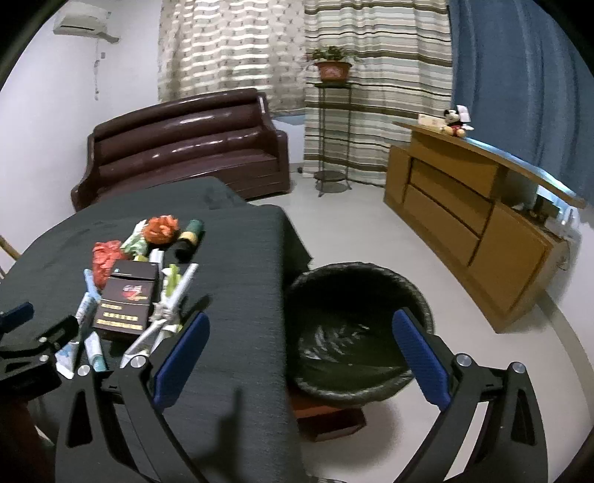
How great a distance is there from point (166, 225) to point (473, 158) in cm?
106.8

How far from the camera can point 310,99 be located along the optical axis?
1.83 m

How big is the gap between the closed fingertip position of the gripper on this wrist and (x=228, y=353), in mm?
73

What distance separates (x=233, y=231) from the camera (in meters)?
0.29

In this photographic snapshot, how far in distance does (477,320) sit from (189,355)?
1109mm

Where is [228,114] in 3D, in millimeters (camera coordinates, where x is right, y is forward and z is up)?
(-674, 1772, 1258)

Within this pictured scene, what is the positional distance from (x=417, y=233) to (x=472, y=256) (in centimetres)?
49.9

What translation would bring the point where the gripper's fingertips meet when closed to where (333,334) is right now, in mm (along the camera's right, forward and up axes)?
(59, 273, -120)

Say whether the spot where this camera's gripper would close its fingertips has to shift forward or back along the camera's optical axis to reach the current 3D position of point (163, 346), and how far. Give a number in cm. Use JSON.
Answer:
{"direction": "back", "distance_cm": 5.8}

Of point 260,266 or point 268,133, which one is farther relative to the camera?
point 268,133

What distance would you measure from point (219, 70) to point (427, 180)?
2049 millimetres

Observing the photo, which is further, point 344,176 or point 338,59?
point 344,176

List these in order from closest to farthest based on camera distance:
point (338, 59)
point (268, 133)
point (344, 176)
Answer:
point (338, 59), point (268, 133), point (344, 176)

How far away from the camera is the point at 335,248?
1255 mm

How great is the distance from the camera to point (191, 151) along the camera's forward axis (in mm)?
1707

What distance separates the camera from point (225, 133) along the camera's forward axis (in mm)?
1844

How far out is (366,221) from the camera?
1.48 metres

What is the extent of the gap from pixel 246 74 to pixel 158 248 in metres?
2.23

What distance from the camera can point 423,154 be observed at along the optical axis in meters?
1.05

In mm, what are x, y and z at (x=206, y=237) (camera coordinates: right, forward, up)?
(-124, 282, 16)

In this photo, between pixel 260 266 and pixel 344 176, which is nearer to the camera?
pixel 260 266

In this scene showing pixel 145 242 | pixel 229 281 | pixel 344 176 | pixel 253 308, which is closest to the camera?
pixel 253 308

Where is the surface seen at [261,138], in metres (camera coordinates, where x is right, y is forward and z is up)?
(-0.355, 1.857, 1.004)

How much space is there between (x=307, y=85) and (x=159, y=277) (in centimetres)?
225.4

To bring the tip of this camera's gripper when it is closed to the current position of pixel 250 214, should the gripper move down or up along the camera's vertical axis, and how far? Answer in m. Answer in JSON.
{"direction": "up", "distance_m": 0.090}

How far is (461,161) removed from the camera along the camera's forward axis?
779mm

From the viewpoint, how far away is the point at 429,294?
927mm
